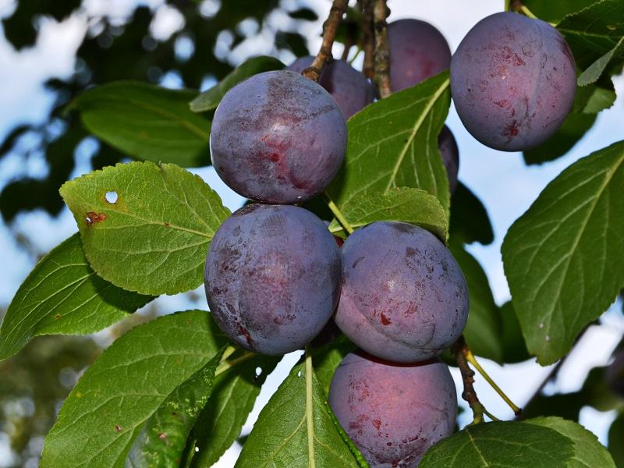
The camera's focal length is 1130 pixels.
depth from camera for the twig near <469, 383>
(Unit: centimeters) Format: JSON
Answer: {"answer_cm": 35.2}
I'm checking: the spot at pixel <442, 400> further than 60 cm from the camera? Format: JSON
Answer: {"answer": false}
At what distance from the camera does the green leaf near <145, 225> appear in centimeters? Format: JSON
Answer: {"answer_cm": 33.9}
What's the spatial distance between the green leaf near <145, 225> and the small unripe plum near <272, 278> in centimeters? Format: JSON
Answer: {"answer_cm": 5.7}
